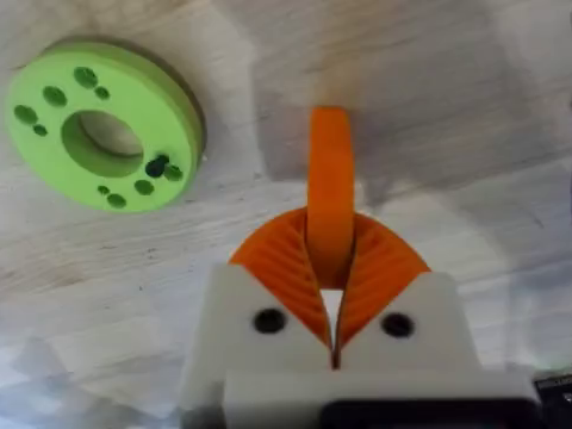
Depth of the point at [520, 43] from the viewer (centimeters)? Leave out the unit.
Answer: 19.6
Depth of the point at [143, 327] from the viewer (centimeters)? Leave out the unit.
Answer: 34.6
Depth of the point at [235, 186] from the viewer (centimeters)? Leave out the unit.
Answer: 25.8
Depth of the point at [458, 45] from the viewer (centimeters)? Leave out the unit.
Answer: 19.9
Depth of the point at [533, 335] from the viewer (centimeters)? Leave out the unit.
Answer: 33.6
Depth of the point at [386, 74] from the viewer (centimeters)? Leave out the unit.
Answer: 21.0
